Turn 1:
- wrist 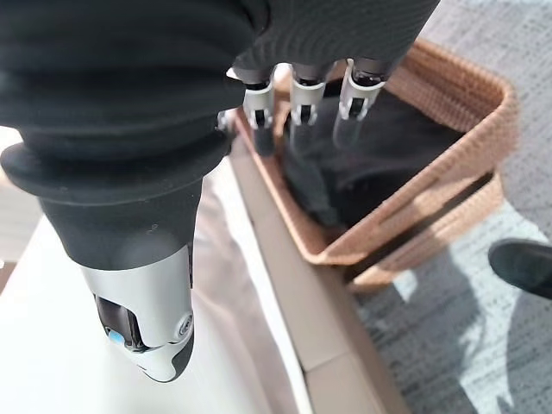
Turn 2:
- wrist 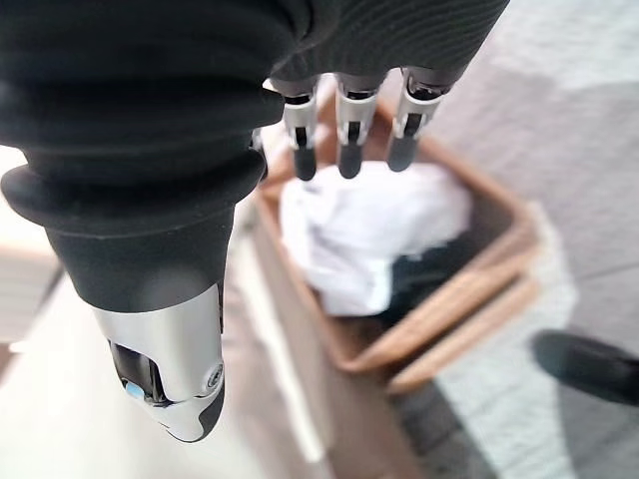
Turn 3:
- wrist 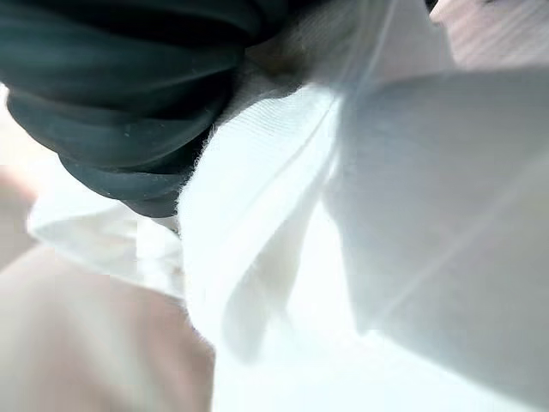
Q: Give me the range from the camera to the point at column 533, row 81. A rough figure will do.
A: Roughly 3 in from the viewpoint.
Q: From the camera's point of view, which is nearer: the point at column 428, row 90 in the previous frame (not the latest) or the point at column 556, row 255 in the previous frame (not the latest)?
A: Going with the point at column 428, row 90 in the previous frame (not the latest).
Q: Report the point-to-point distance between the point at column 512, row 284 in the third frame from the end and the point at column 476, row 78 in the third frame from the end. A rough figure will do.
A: The distance is about 13 in.
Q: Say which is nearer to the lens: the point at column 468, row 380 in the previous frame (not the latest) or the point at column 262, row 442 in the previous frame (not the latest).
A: It looks like the point at column 262, row 442 in the previous frame (not the latest) is nearer.
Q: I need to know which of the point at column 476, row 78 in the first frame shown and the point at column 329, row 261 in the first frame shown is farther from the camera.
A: Looks like the point at column 329, row 261 in the first frame shown.
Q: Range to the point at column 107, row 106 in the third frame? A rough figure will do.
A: Around 2 in.
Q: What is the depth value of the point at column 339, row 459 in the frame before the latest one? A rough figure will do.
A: Depth: 15 in.
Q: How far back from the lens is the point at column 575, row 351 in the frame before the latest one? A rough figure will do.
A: About 18 in.
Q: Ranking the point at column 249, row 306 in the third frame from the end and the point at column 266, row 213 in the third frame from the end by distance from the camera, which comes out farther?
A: The point at column 266, row 213 in the third frame from the end.
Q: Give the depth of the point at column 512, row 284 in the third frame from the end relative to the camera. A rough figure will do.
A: Depth: 17 in.
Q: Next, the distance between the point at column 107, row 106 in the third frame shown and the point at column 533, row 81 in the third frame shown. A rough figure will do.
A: I get 4 in.
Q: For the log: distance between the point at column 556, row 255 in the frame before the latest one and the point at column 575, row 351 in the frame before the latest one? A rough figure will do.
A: My estimate is 6 in.
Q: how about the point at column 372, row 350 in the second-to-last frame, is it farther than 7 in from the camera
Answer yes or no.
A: Yes.
